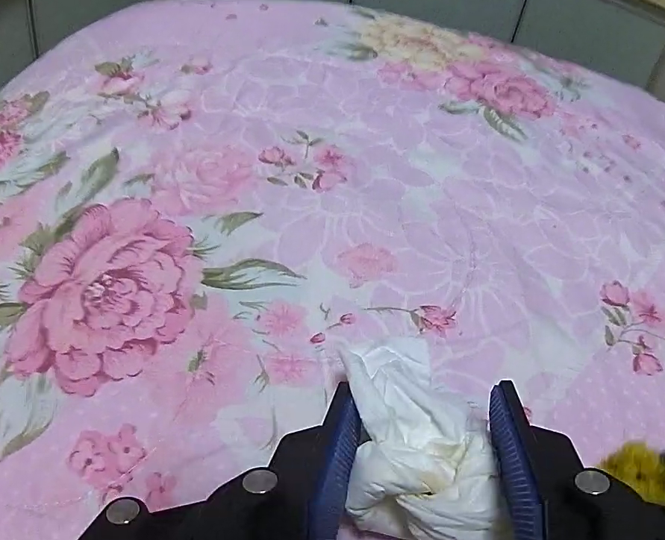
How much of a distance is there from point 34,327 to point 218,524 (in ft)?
0.372

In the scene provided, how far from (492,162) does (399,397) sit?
14.9 cm

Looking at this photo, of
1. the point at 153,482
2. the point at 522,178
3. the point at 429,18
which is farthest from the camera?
the point at 429,18

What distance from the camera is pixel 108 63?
257mm

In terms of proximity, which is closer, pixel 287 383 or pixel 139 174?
pixel 287 383

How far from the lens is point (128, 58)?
261 millimetres

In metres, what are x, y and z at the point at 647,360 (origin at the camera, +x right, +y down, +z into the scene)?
(0.123, 0.036, 0.148)

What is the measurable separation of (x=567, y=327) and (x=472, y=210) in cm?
6.7

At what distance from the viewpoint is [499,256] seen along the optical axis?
7.04 inches

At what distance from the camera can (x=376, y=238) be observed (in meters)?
0.178

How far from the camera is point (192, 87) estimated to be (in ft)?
0.793

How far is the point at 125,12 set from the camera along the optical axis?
0.326 m

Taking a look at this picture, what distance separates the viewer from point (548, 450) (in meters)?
0.081

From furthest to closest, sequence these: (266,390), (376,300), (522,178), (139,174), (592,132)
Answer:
(592,132)
(522,178)
(139,174)
(376,300)
(266,390)

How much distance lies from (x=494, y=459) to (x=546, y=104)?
10.47 inches

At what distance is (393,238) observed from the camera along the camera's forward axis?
0.179 metres

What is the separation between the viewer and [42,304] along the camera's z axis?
14.3 cm

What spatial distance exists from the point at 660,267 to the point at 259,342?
0.188 metres

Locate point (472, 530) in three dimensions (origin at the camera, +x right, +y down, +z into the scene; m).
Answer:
(0.029, 0.059, 0.089)

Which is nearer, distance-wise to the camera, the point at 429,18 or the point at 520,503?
the point at 520,503

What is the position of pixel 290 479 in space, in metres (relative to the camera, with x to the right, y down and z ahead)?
(-0.009, 0.040, 0.082)

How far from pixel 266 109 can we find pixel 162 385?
157 millimetres

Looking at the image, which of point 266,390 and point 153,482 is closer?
point 153,482
